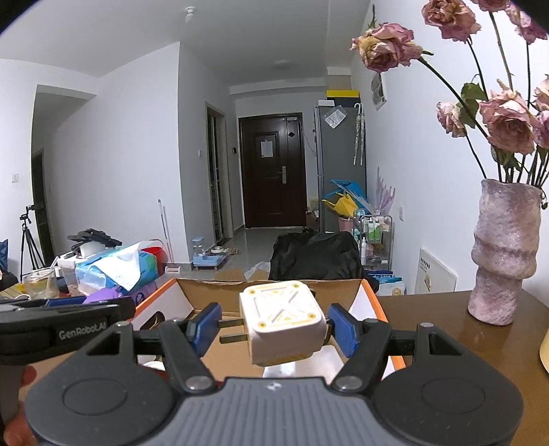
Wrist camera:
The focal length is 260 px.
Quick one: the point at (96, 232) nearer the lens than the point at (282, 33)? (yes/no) yes
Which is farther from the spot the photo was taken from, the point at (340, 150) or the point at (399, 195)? the point at (340, 150)
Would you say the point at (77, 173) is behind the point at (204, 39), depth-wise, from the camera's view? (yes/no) yes
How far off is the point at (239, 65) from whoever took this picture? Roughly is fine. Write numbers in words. three hundred ten centimetres
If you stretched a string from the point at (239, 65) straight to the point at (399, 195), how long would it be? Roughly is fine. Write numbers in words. three hundred twelve centimetres
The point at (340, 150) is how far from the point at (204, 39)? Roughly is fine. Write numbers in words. two hundred twelve centimetres
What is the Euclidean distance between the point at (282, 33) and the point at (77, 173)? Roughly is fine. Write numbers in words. three hundred twenty-three centimetres
